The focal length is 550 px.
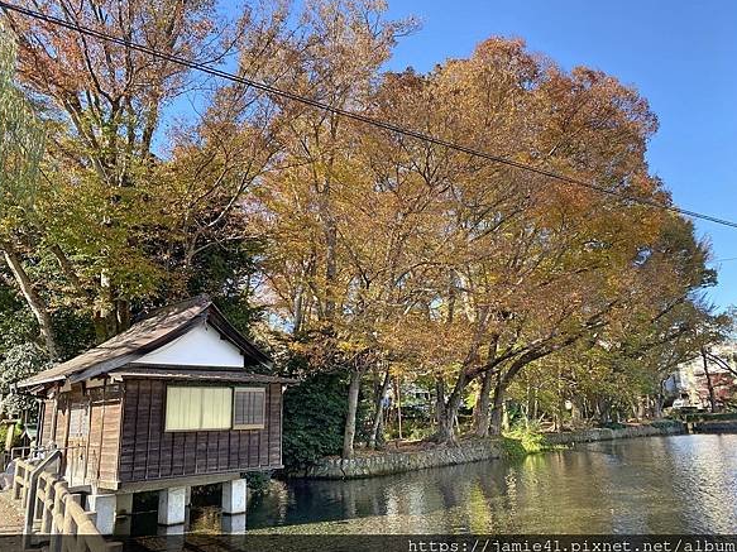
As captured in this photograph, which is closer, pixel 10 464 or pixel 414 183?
pixel 10 464

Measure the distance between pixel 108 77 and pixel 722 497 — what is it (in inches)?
695

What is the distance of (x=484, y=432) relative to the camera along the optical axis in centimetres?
2350

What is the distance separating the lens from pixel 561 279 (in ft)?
61.5

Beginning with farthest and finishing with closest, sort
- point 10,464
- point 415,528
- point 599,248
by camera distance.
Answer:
point 599,248
point 10,464
point 415,528

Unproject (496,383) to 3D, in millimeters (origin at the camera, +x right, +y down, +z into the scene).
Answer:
(5906, 4970, 25302)

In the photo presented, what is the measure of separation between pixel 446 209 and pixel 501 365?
10.0 metres

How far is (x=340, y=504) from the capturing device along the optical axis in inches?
511

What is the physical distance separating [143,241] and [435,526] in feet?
33.3

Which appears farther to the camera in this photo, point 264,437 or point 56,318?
point 56,318

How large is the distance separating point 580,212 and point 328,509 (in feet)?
40.4

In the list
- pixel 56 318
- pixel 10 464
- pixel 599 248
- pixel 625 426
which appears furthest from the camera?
pixel 625 426

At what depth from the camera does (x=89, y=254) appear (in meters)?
12.3

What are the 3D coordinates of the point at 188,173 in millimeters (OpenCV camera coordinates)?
(-4600, -2625, 13922)

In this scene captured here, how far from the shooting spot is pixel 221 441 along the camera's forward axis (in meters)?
10.9

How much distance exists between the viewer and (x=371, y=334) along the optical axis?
53.4 ft

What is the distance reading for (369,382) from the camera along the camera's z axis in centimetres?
2206

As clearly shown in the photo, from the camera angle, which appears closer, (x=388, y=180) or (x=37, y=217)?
(x=37, y=217)

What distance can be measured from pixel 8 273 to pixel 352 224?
9957 millimetres

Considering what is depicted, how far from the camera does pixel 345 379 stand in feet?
61.6

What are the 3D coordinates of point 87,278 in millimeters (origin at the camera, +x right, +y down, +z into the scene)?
(-7372, 65, 14260)

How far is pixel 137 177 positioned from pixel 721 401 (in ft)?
162

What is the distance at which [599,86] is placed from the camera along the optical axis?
18.7 meters
